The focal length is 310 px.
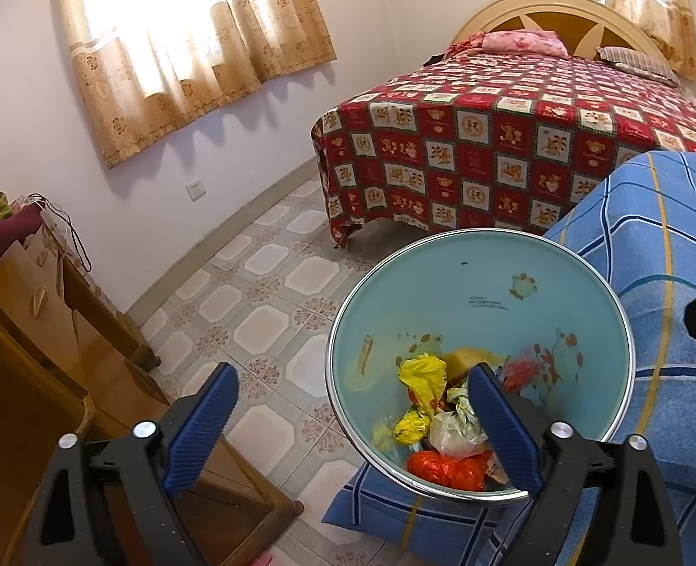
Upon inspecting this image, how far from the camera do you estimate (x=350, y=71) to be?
6.232 ft

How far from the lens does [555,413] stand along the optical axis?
24.0 cm

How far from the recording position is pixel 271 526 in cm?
50.8

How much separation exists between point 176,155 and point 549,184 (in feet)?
4.896

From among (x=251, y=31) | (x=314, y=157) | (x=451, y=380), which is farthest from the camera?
(x=314, y=157)

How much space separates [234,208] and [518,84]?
146.8 cm

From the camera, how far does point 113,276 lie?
114.1 centimetres

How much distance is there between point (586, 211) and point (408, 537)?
45.4cm

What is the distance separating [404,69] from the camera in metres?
2.315

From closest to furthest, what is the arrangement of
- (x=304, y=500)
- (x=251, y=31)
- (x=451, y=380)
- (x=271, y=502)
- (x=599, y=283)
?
(x=599, y=283), (x=451, y=380), (x=271, y=502), (x=304, y=500), (x=251, y=31)

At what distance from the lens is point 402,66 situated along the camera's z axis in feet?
7.568

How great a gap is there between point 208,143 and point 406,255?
4.871 ft

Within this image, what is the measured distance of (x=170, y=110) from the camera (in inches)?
41.83

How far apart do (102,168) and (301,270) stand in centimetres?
102.5

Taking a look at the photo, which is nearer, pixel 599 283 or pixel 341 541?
pixel 599 283

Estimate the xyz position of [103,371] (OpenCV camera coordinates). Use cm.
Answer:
(-37.8, 13.5, 35.2)

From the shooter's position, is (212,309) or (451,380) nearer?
(451,380)

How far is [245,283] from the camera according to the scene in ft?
4.267

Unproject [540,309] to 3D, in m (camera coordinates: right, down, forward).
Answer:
(0.186, 0.026, 0.258)

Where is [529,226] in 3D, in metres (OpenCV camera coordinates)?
(0.475, -0.148, 0.700)

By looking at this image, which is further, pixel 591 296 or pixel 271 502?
pixel 271 502

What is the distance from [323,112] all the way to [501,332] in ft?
6.522

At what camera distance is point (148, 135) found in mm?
1021
